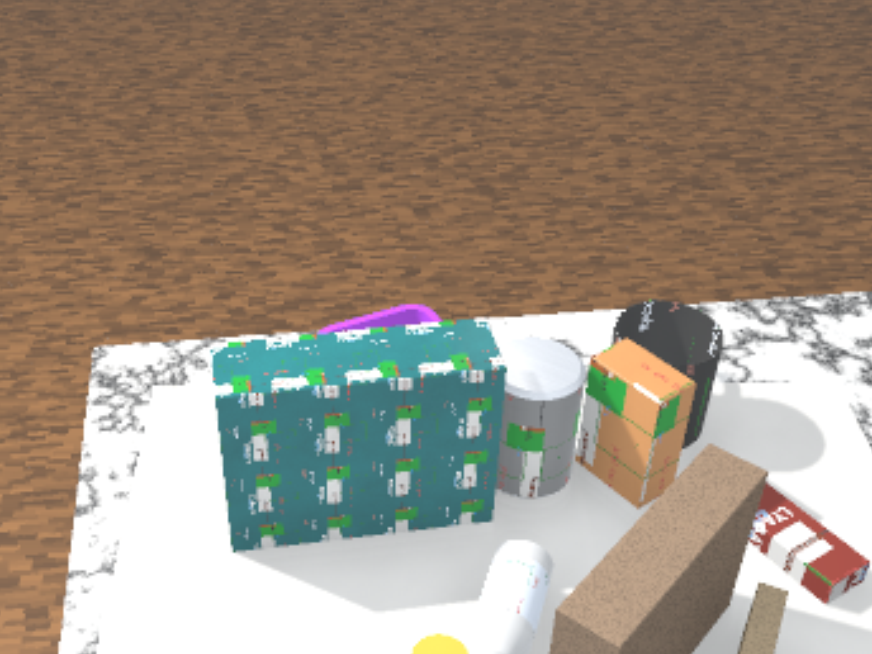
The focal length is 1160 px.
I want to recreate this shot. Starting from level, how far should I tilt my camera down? 37 degrees
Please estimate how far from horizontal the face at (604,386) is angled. 89 degrees
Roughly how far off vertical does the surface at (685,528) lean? 90 degrees
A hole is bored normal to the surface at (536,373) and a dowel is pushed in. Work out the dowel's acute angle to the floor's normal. 0 degrees
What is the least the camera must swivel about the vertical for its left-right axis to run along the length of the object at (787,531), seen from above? 54 degrees
